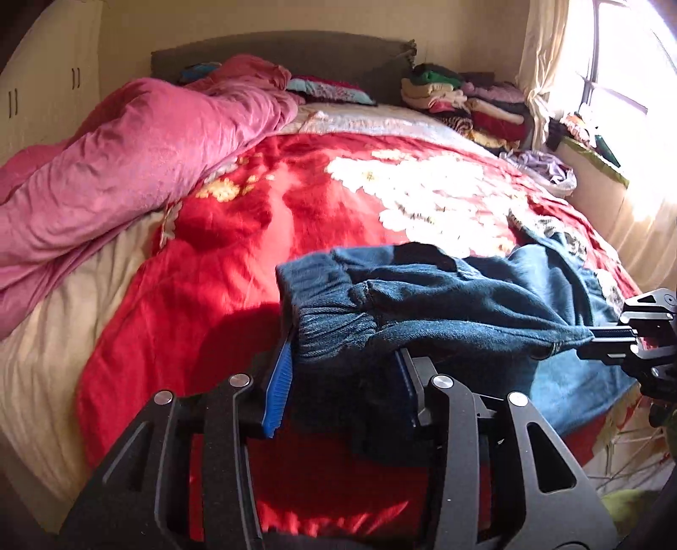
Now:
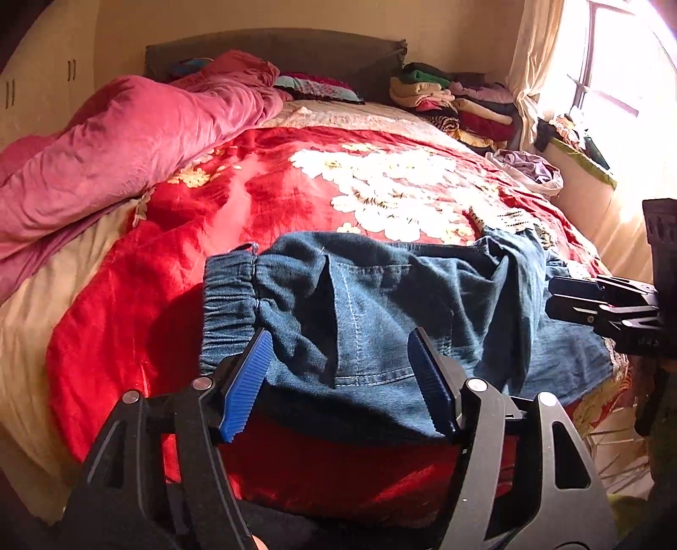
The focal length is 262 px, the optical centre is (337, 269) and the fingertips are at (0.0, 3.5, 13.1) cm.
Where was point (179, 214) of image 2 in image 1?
[216, 234]
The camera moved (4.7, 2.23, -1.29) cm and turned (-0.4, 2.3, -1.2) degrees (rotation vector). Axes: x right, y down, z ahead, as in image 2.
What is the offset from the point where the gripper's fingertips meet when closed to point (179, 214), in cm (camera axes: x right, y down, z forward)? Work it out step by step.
Match in image 1: (216, 234)
Lens distortion: too large to triangulate
Estimated depth ≈ 26.1 cm
Right of the camera ≈ -18.5 cm
Down from the camera ≈ -6.5 cm
Offset = (right, down, depth) - fingertips = (-18.5, -6.5, 26.1) - (0.0, 3.5, 13.1) = (-18.5, -10.0, 13.0) cm
Is that point where the fingertips would close? no
